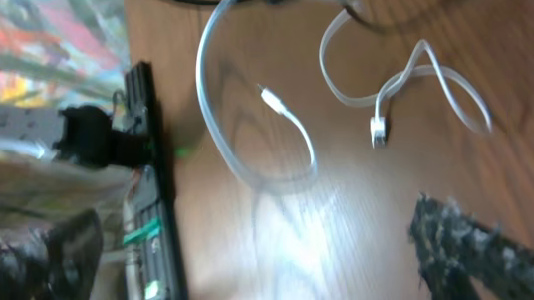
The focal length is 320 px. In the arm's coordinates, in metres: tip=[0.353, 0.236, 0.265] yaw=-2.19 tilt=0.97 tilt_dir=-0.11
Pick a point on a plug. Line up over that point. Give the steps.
Plug: at (378, 122)
Where the gripper would land: (416, 244)
Gap right in the picture ≈ -0.018 m
Gap up in the picture ≈ 0.126 m
Picture right, in the arm's axes = (cos(yaw), sin(yaw)) = (cos(-2.19), sin(-2.19)) = (-0.580, -0.814)
Picture up, in the arm's axes = (-sin(yaw), cos(yaw)) = (0.814, -0.580)
Move = gap right * picture right + gap up * picture up = -0.018 * (-0.580, -0.814) + 0.126 * (0.814, -0.580) = (0.113, -0.058) m
Target = tip + move = (0.353, 0.236) + (0.113, -0.058) = (0.466, 0.178) m
Distance to move = sqrt(0.113^2 + (-0.058)^2) = 0.127 m
Lined up to begin with (within 0.02 m)? 0.127 >= 0.02, so no
